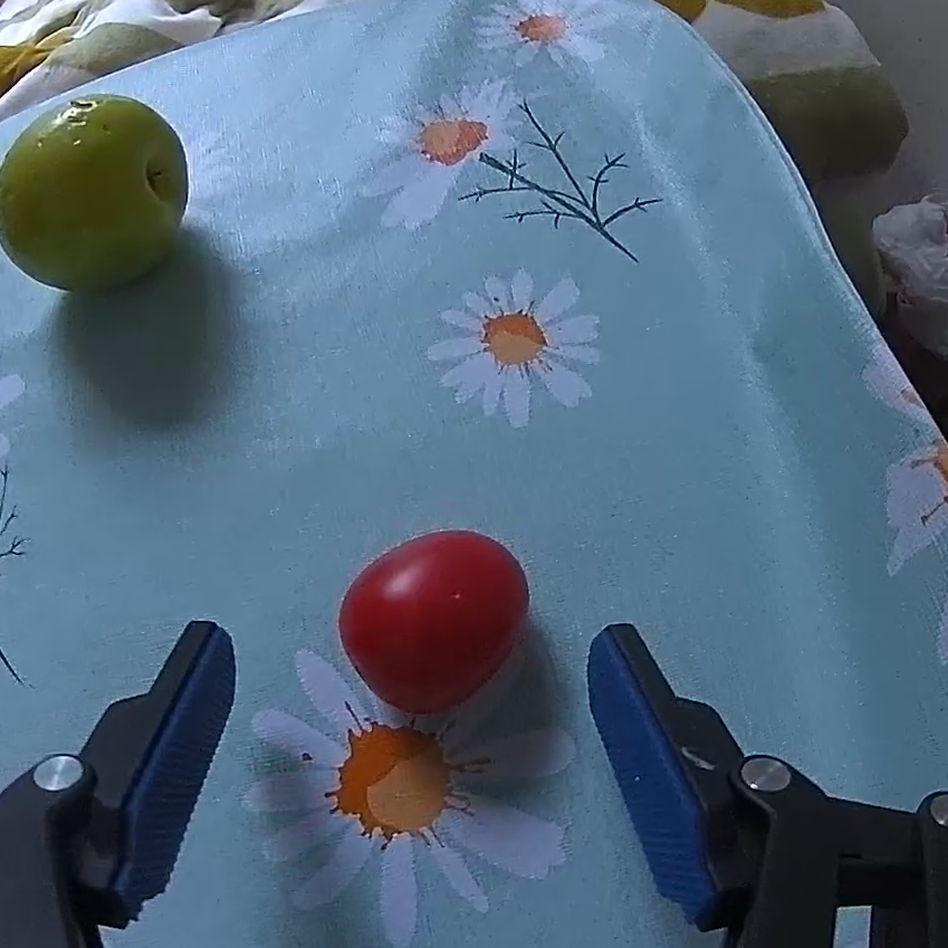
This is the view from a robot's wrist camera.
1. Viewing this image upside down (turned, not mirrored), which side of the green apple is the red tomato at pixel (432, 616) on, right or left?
Left.
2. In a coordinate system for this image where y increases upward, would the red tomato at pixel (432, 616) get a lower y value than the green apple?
Yes.
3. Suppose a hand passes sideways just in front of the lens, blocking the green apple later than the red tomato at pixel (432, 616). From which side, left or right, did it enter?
Right.
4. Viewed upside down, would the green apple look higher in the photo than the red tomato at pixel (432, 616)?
No.
